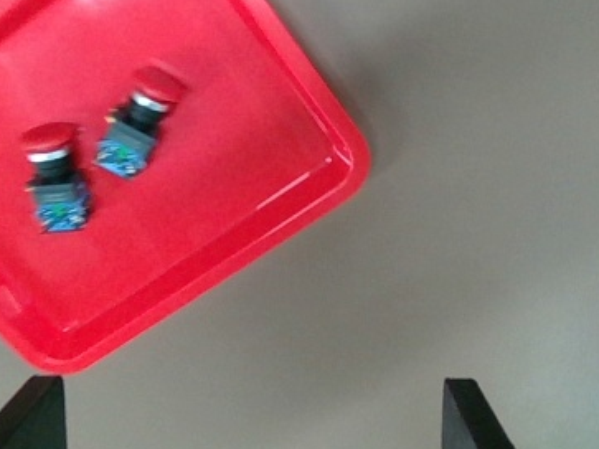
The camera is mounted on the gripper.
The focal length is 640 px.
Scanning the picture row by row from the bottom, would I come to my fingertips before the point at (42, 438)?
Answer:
no
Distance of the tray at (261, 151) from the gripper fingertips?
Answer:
343 millimetres
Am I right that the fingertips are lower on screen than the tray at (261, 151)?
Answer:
yes
